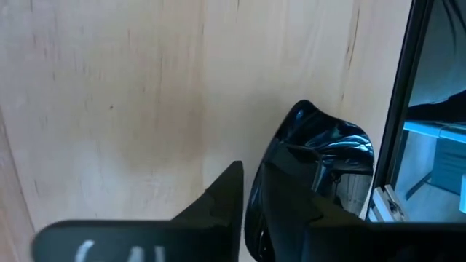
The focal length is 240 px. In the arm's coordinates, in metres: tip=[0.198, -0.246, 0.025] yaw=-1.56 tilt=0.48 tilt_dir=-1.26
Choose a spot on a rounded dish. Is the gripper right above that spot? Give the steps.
Rounded dish: at (320, 156)
Spot straight below the gripper: (232, 158)
Error right in the picture ≈ 0.043 m
Error up in the picture ≈ 0.002 m
Picture right, in the arm's axes = (cos(yaw), sin(yaw)) = (cos(-1.56), sin(-1.56)) = (0.011, -1.000)
Picture up, in the arm's axes = (-sin(yaw), cos(yaw)) = (1.000, 0.011)
Move = error right × picture right + error up × picture up = 0.043 × (0.011, -1.000) + 0.002 × (1.000, 0.011) = (0.002, -0.043) m
New position = tip + move = (0.198, -0.246) + (0.002, -0.043) = (0.200, -0.289) m
Length of the move = √(0.002² + (-0.043)²) = 0.043 m
Lined up (within 0.02 m)? 0.043 ≥ 0.02, so no
